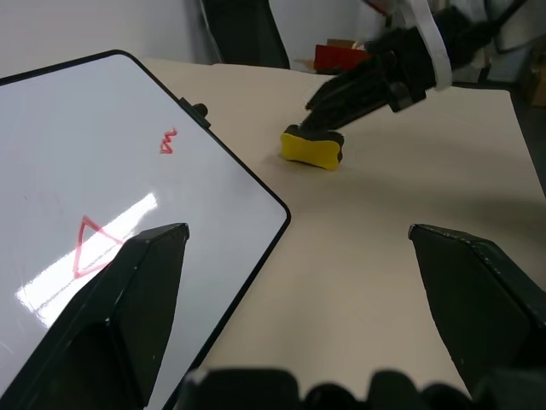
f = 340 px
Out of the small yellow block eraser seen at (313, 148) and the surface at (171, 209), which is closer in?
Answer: surface at (171, 209)
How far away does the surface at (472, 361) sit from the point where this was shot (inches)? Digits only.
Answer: 2.8
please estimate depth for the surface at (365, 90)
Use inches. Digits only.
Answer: 10.3
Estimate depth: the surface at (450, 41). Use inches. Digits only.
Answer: 9.3
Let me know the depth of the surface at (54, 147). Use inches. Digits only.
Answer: 7.7
